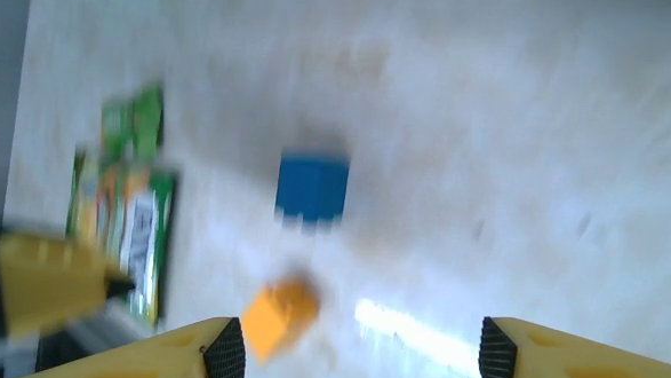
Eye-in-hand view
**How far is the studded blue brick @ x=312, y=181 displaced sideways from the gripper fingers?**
Something like 2.8 cm to the left.

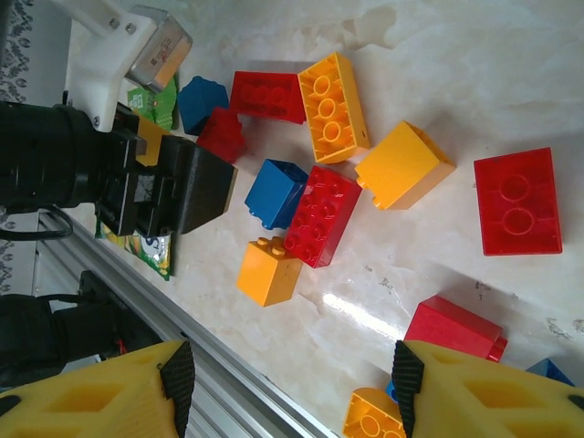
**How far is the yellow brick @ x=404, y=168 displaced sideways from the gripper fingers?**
Something like 6.0 cm to the right.

